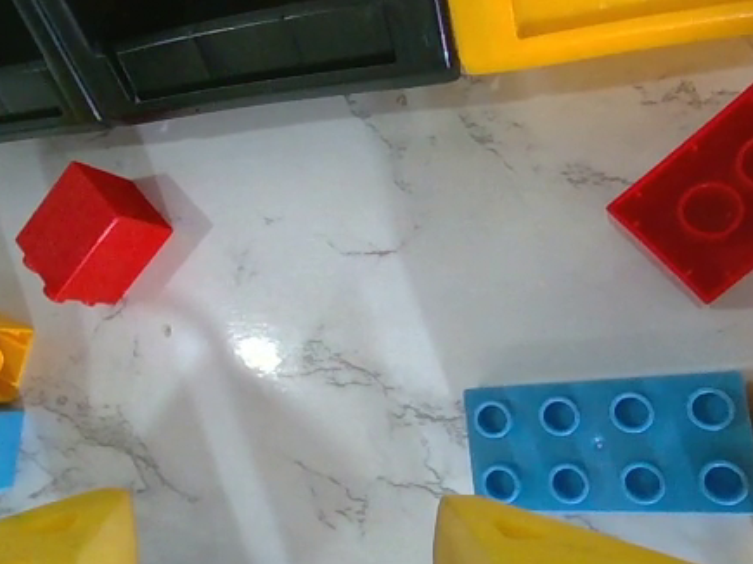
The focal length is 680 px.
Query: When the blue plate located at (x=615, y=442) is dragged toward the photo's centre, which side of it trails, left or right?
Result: right
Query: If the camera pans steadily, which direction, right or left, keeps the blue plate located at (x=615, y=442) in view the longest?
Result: right
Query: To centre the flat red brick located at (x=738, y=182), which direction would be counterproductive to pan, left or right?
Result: left
